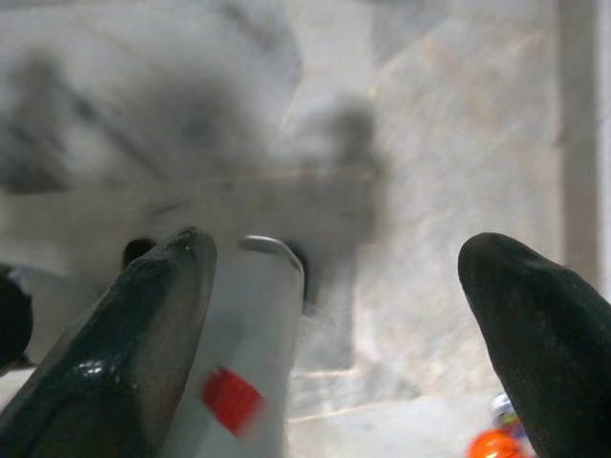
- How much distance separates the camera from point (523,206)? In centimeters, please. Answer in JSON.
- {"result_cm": 61.7}
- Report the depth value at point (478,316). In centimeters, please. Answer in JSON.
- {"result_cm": 9.4}
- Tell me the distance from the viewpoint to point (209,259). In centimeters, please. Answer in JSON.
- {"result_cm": 9.8}
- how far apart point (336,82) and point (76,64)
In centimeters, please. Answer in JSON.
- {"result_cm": 42.0}
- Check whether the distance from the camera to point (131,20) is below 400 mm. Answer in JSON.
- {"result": false}
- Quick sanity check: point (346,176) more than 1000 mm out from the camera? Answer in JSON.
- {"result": false}
